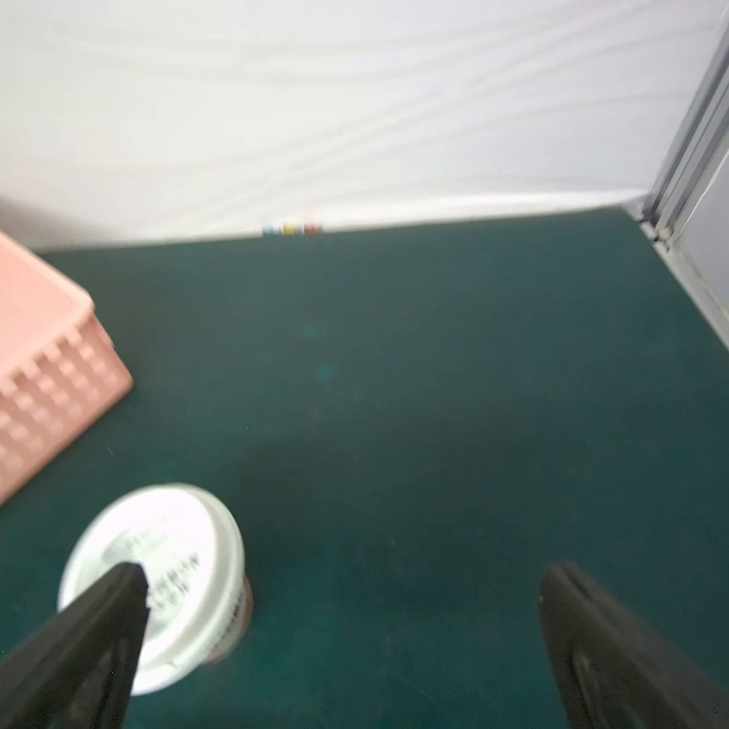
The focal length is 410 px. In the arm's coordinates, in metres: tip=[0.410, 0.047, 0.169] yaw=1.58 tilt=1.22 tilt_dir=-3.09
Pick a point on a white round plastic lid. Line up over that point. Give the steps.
White round plastic lid: pixel (167, 527)
Going straight down, the gripper lands at: (366, 686)
Gap right in the picture ≈ -0.084 m
Gap up in the picture ≈ 0.045 m
Picture right, in the arm's axes = (cos(yaw), sin(yaw)) = (cos(1.58), sin(1.58)) = (-0.009, 1.000)
Picture up, in the arm's axes = (-sin(yaw), cos(yaw)) = (-1.000, -0.009)
Move = gap right · picture right + gap up · picture up = -0.084 · (-0.009, 1.000) + 0.045 · (-1.000, -0.009) = (-0.044, -0.084) m
Target = tip + move = (0.410, 0.047) + (-0.044, -0.084) = (0.366, -0.037) m
Length of the move = √((-0.044)² + (-0.084)²) = 0.095 m
Lined up before moving (within 0.02 m)? 0.095 ≥ 0.02, so no
